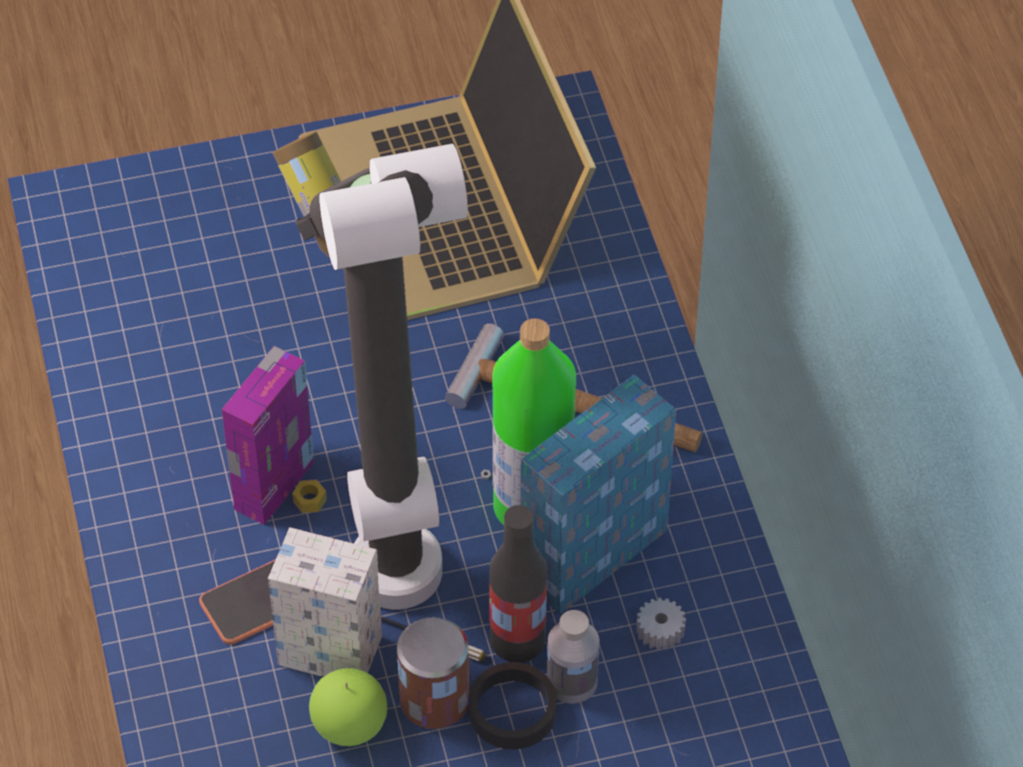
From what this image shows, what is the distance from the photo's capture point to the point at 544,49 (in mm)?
4930

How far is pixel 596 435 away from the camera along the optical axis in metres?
3.133

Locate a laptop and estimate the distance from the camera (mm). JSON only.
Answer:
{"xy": [501, 167], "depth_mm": 3614}

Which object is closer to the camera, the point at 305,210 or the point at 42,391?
the point at 305,210

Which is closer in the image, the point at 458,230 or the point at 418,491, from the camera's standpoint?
the point at 418,491

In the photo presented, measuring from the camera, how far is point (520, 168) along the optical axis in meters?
3.566

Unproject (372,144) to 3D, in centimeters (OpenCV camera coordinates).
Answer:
(-17.1, -29.3, 366.9)

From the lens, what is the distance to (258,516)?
3.329m

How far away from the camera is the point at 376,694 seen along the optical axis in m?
3.128

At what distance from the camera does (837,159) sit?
3.374m

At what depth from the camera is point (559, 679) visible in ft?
10.387

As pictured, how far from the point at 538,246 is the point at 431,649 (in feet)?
2.032

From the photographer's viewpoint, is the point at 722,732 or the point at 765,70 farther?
the point at 765,70

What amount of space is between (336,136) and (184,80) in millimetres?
1265

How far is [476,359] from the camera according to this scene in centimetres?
344.7

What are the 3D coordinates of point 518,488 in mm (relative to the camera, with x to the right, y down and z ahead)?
(8, 115, 3263)

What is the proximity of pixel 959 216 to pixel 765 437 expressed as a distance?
88.8cm

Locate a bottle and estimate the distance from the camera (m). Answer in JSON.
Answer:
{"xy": [517, 591], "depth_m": 3.117}

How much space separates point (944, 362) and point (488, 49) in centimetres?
79.7
